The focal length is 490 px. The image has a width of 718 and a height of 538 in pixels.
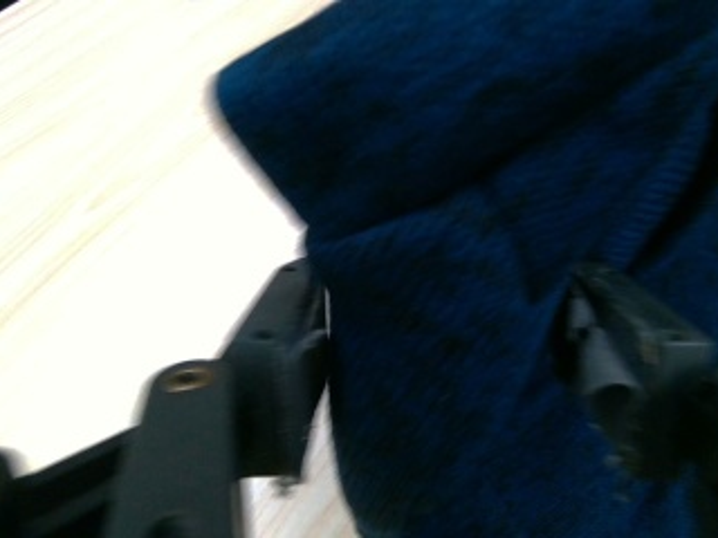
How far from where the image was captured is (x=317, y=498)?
171 millimetres

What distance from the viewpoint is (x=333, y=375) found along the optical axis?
9.2 centimetres

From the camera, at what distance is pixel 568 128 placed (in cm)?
8.1

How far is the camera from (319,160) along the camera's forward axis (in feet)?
0.28

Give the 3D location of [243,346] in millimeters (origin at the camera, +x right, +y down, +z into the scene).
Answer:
(-17, 12, 74)

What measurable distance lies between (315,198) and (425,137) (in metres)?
0.02

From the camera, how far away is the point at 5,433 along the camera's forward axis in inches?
7.53

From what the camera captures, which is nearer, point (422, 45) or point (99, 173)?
point (422, 45)

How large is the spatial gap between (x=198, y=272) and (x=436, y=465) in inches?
6.37

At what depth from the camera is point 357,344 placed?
0.09 meters

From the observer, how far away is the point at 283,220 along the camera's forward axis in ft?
0.76

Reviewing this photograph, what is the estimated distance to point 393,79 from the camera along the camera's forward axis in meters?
0.09

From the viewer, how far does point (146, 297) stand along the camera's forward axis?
215 millimetres

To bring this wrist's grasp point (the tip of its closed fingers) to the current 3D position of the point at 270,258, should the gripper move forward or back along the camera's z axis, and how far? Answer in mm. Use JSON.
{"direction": "forward", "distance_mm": 110}

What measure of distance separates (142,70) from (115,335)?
164 mm

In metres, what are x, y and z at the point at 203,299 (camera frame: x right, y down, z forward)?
(-0.066, 0.013, 0.213)

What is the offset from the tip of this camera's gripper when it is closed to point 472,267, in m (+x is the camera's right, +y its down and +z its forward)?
(-0.001, -0.007, -0.029)

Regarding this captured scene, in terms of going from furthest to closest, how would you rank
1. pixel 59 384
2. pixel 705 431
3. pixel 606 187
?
pixel 59 384, pixel 606 187, pixel 705 431

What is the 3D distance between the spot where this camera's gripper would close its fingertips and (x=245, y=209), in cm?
14.8

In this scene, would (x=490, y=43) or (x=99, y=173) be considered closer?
(x=490, y=43)

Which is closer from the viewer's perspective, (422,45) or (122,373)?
(422,45)

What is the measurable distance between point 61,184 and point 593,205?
0.25 metres

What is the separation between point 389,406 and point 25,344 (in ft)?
0.61

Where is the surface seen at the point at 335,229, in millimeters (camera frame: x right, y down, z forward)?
(-4, -7, 88)

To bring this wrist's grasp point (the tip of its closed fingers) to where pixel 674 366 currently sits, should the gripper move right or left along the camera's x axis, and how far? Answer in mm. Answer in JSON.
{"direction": "right", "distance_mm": 25}

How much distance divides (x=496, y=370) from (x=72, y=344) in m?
0.19

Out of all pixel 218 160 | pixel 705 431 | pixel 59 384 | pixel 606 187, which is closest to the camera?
pixel 705 431
